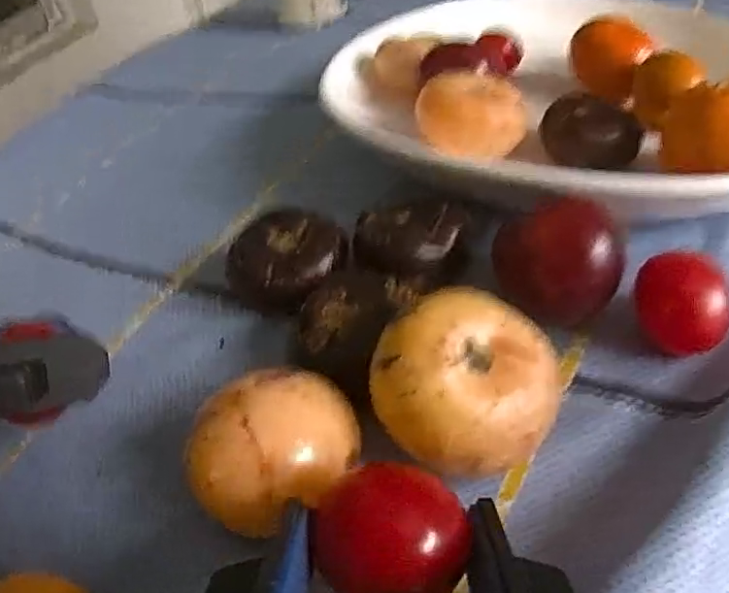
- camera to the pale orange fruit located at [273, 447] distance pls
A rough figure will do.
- 132 millimetres
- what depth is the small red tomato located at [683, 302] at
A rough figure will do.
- 153 millimetres
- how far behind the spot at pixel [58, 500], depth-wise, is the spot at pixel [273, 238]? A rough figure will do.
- 45 millimetres
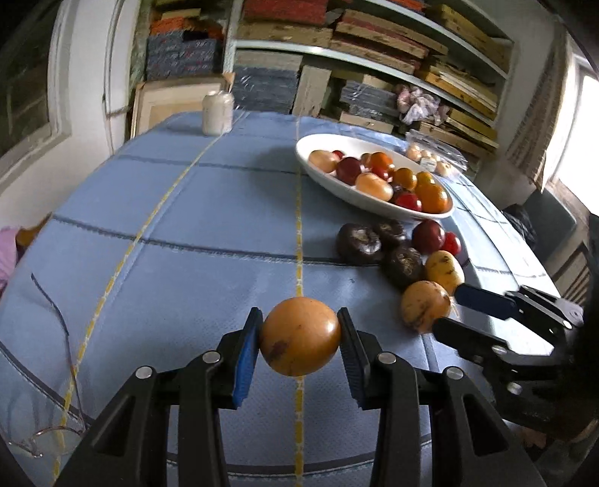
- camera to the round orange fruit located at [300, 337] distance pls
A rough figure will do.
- 95 millimetres
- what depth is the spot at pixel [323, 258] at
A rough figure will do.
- 214 millimetres
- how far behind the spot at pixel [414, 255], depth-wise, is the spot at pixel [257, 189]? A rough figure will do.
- 76 millimetres
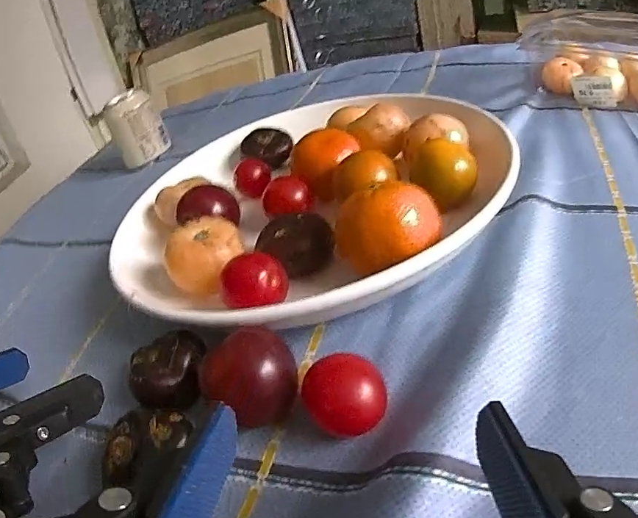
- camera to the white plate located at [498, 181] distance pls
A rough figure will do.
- 219 millimetres
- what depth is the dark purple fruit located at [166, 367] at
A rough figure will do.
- 193 millimetres
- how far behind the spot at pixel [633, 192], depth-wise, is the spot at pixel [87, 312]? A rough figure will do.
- 67 millimetres
